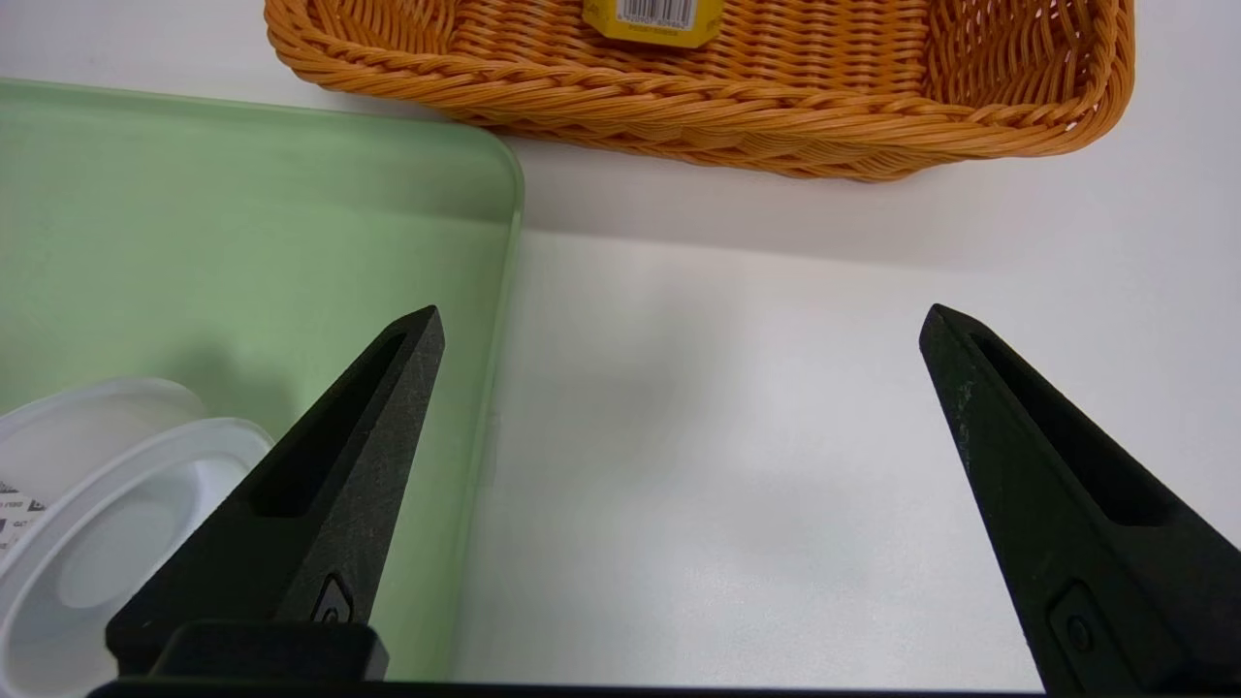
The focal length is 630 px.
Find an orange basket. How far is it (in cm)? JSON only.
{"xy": [777, 97], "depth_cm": 20.4}
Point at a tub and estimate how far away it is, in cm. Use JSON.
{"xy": [117, 504], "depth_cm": 19.0}
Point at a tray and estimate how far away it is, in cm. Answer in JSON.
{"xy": [242, 251], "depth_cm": 28.7}
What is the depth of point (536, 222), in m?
0.292
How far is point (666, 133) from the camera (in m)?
0.267
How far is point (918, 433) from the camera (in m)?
0.266
